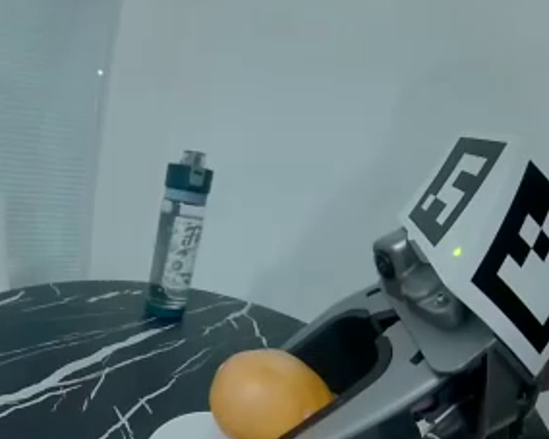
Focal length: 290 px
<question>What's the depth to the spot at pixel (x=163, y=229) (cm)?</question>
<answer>approximately 43 centimeters</answer>
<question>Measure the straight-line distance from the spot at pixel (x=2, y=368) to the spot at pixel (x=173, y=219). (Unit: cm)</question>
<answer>approximately 31 centimeters</answer>
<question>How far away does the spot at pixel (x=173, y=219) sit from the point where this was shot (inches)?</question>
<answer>approximately 17 inches</answer>
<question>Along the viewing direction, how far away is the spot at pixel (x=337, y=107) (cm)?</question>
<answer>approximately 74 centimeters</answer>
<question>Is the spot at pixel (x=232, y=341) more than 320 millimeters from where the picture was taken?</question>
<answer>yes</answer>
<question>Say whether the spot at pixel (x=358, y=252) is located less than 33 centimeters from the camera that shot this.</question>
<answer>no</answer>
